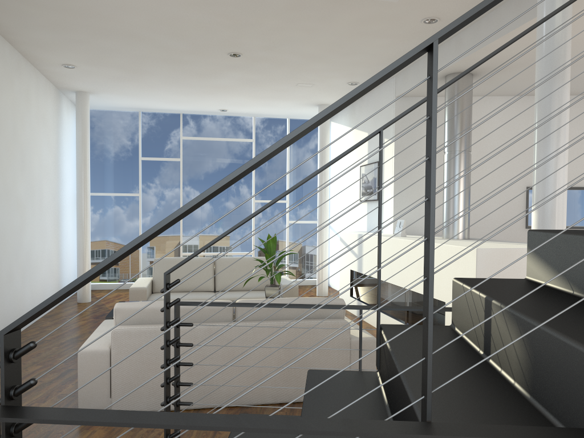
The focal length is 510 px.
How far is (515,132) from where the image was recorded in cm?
491

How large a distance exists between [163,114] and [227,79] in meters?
2.08

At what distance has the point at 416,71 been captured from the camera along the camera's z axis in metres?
4.53

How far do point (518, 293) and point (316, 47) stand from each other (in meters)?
3.25

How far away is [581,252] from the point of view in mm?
1331

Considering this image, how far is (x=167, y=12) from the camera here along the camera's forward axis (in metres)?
3.44

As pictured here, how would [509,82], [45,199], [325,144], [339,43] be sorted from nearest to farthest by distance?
[339,43]
[509,82]
[45,199]
[325,144]

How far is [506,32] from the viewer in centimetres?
323

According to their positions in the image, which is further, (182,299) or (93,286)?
(93,286)

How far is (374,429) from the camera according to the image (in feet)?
2.59

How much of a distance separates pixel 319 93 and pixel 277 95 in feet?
1.59

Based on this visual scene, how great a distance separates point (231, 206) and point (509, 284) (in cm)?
583

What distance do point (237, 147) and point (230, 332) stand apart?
15.7 ft

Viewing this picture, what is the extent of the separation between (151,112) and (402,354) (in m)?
6.23

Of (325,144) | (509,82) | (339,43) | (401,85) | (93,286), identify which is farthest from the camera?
(93,286)

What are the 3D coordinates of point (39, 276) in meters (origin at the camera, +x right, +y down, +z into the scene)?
(-2.46, 0.43, 4.93)

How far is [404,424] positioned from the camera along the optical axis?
0.81 m

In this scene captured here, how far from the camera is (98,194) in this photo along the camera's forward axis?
6761 millimetres

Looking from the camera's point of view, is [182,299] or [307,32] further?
[182,299]

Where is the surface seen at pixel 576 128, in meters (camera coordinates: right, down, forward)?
(2.74, -1.00, 4.87)

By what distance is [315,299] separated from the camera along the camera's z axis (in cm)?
286

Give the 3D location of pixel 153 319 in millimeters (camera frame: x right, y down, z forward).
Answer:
(-739, 467, 2702)
